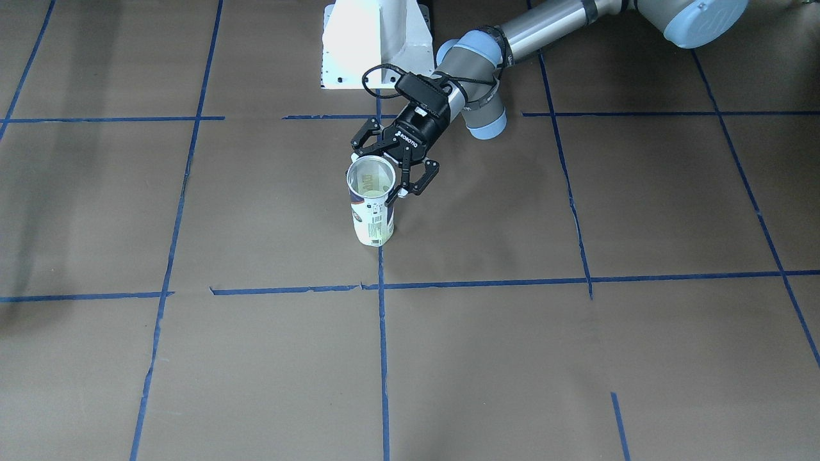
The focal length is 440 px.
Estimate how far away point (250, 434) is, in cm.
72.2
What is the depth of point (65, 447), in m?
0.702
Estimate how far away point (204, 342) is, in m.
0.780
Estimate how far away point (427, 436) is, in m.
0.731
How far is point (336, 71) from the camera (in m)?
1.021
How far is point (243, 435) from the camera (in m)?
0.721
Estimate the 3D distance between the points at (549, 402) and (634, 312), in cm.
24.3
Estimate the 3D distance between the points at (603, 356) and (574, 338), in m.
0.057
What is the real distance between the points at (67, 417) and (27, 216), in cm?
40.2
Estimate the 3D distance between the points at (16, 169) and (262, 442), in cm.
75.0
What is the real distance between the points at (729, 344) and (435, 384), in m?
0.549
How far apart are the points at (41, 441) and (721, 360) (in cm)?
116.5
